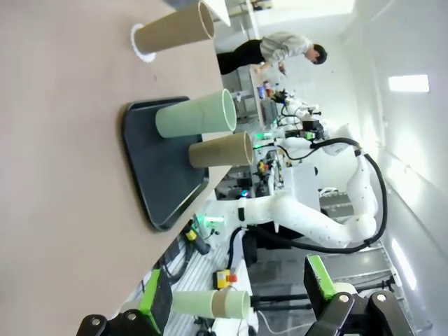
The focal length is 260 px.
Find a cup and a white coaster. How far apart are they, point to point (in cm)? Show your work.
Cup: pixel (211, 113), depth ≈ 48.0 cm
White coaster: pixel (148, 57), depth ≈ 52.3 cm
Gap in the image plane ≈ 20.9 cm
Depth gap = 52.3 − 48.0 = 4.3 cm
Straight-line distance = √(gap in the image plane² + depth gap²) = √(20.9² + 4.3²) = 21.3 cm
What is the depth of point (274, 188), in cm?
260.2
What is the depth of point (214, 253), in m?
1.134
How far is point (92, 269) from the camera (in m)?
0.315
